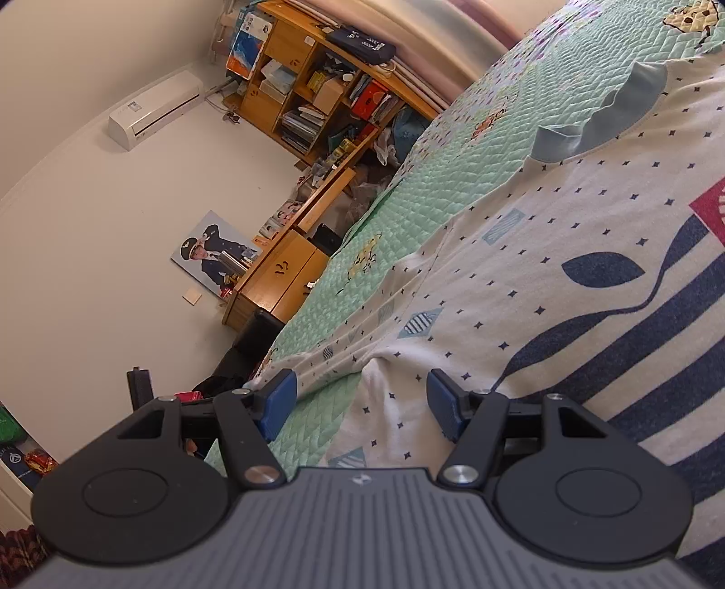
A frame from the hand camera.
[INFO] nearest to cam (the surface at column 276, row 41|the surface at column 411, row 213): the surface at column 411, row 213
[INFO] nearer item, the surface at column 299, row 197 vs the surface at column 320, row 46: the surface at column 320, row 46
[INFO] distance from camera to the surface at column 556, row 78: 1.0 ft
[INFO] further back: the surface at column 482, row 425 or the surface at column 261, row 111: the surface at column 261, row 111
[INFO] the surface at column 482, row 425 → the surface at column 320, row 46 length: 7.7 ft
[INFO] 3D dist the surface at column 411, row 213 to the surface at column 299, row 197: 6.3 ft
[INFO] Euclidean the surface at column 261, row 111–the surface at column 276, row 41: 2.0 ft
